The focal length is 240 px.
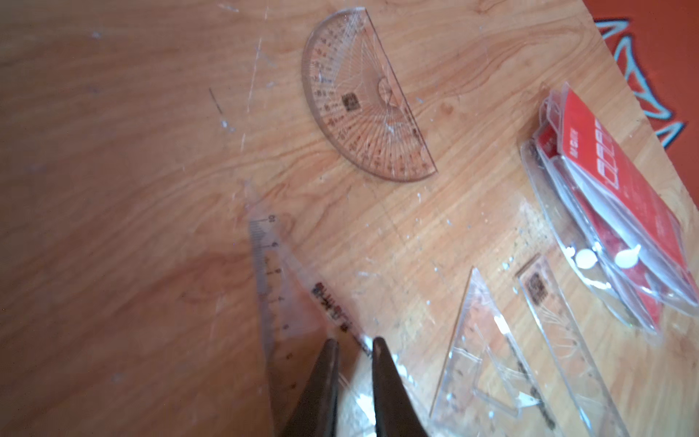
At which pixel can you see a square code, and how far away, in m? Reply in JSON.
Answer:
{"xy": [537, 287], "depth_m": 0.150}

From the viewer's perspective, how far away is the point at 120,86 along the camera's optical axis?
0.09 meters

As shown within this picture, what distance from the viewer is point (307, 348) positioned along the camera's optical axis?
97mm

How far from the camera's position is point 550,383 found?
5.55 inches

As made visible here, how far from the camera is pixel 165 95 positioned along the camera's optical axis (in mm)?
95

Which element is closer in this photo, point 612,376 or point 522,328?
point 522,328

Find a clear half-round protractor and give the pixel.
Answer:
[363,102]

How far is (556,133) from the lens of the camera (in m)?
0.17

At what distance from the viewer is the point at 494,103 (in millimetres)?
171

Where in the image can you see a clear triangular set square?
(281, 287)

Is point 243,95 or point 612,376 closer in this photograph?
point 243,95

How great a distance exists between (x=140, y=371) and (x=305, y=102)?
0.11 m

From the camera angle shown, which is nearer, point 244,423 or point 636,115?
point 244,423

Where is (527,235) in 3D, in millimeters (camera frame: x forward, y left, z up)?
(158, -112, -14)

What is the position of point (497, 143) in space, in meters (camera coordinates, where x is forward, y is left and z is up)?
(0.164, -0.096, 0.042)

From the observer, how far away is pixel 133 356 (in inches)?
3.04

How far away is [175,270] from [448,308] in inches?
4.74

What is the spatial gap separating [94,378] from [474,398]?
15.0 cm

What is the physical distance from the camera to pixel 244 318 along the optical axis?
91 millimetres

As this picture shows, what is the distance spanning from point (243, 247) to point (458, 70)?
166mm
